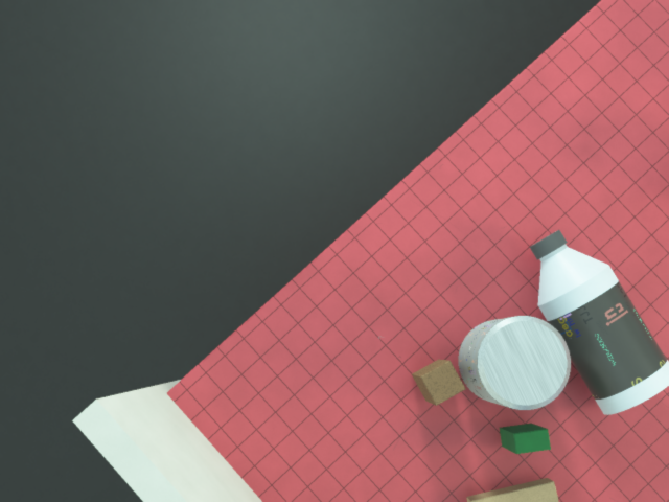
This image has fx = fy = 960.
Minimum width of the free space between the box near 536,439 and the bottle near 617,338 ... 2.1 in
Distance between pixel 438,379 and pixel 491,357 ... 2.1 in
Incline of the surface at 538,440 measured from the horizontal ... 0 degrees
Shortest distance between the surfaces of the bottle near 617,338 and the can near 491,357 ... 0.5 in
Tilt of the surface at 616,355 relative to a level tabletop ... 14 degrees
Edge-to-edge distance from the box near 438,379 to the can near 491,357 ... 0.4 in
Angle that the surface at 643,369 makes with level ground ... 7 degrees
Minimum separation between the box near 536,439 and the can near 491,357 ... 0.8 in
